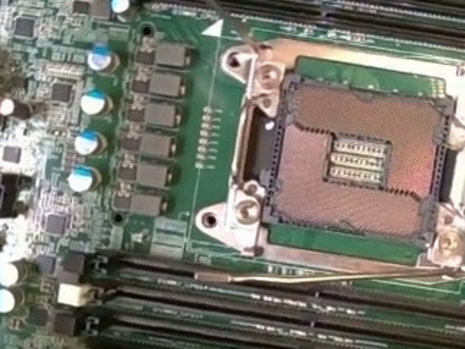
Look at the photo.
1. Tell me the distance between the camera and the processor chip @ (x=362, y=155).
(a) 19.8 cm
(b) 11.7 cm
(c) 33.5 cm
(a)
2. width of the processor chip @ (x=362, y=155)?
(a) 2.7 cm
(b) 5.7 cm
(b)
